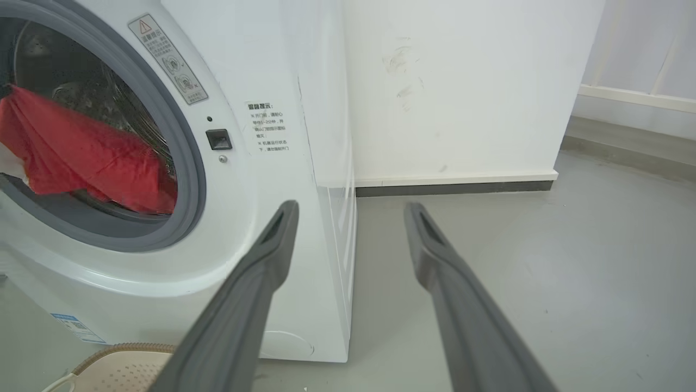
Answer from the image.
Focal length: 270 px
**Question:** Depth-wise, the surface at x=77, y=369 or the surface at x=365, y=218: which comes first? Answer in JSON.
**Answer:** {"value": "surface at x=77, y=369"}

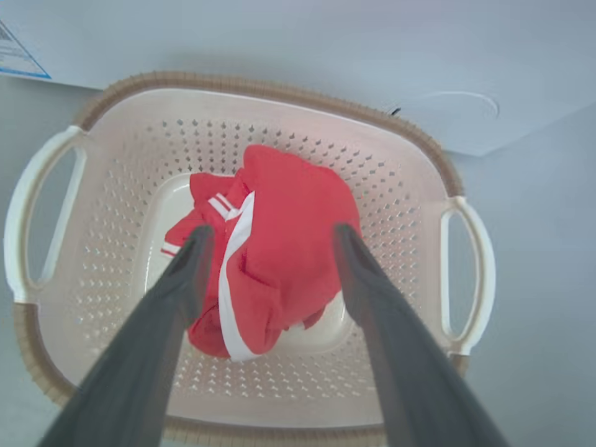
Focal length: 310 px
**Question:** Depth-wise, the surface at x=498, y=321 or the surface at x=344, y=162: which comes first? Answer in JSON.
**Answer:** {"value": "surface at x=344, y=162"}

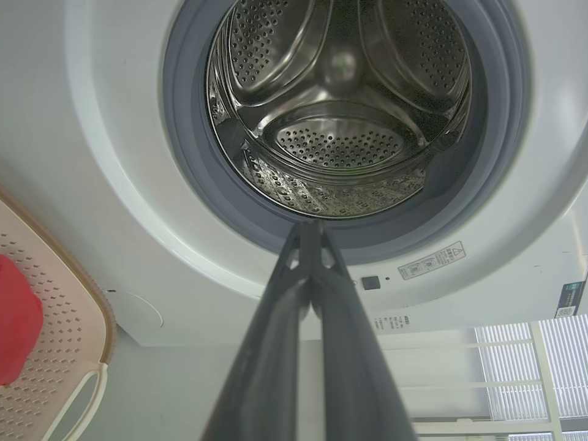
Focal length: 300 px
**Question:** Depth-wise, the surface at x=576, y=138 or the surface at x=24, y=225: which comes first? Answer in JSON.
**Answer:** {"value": "surface at x=576, y=138"}

